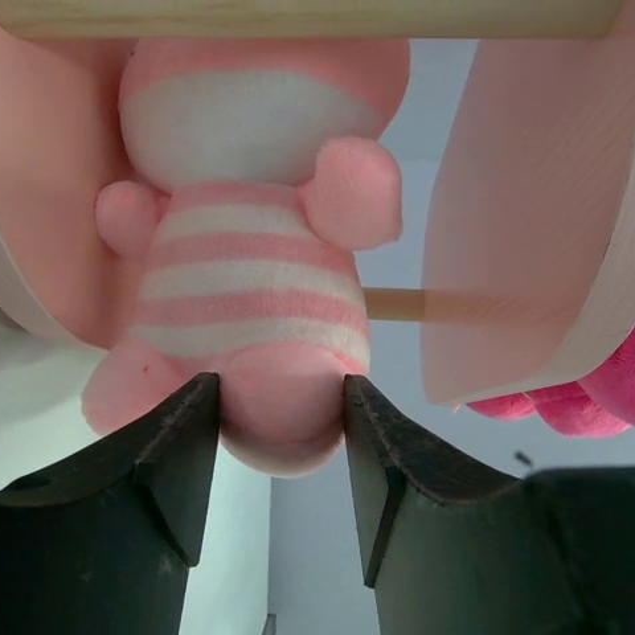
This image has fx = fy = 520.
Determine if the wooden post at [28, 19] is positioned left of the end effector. yes
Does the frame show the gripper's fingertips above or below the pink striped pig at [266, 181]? below
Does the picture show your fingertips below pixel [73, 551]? no
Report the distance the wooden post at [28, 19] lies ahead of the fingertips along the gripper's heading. 0.060 meters
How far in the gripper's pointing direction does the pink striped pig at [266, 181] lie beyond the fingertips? 0.056 meters
